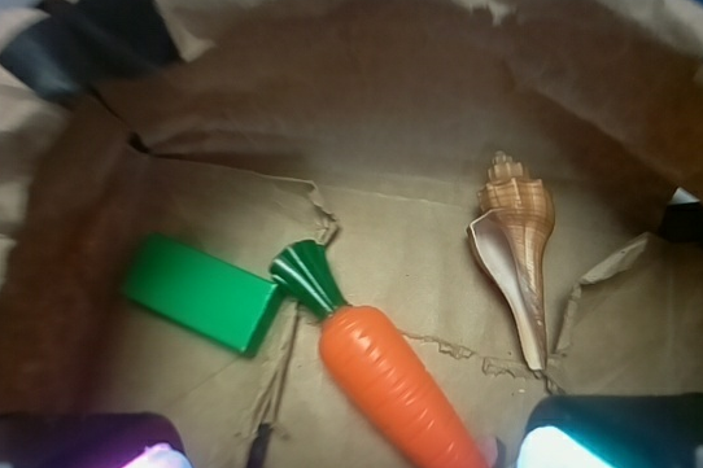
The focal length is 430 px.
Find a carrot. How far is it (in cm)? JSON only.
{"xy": [369, 355], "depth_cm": 14.9}
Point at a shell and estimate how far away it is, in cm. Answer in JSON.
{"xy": [509, 237], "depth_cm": 16.3}
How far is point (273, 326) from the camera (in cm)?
17.3
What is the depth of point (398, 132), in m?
0.182
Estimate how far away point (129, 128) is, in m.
0.166
